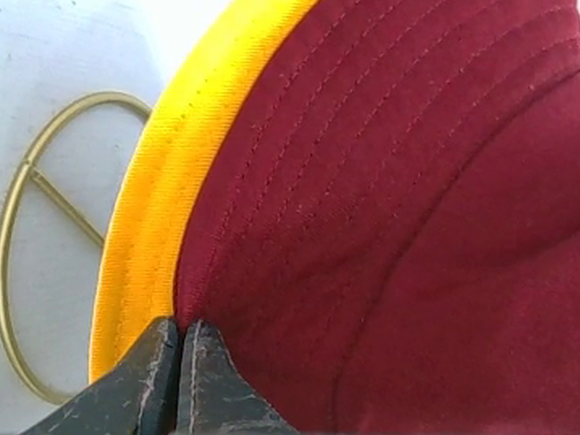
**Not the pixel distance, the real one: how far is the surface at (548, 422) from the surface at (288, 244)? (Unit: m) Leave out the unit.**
0.107

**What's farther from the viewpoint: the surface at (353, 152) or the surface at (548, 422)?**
surface at (548, 422)

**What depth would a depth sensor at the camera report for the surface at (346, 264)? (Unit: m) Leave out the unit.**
0.189

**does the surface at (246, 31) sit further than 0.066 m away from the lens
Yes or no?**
yes

